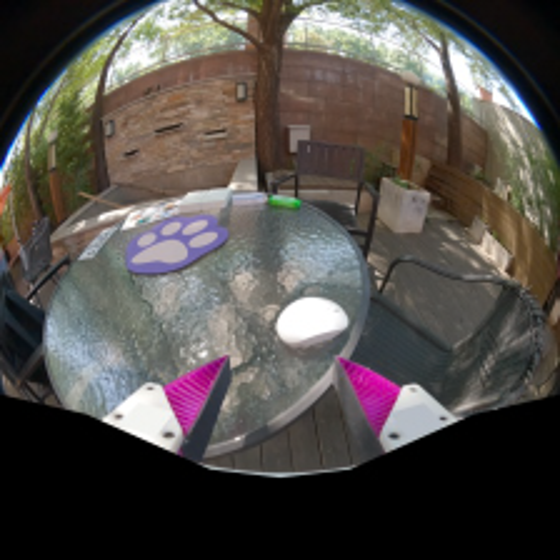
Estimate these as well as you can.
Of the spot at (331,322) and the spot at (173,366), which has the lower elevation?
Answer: The spot at (173,366) is lower.
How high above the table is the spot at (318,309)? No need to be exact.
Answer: It's 3 cm up.
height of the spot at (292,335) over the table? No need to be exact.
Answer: It's 2 cm up.
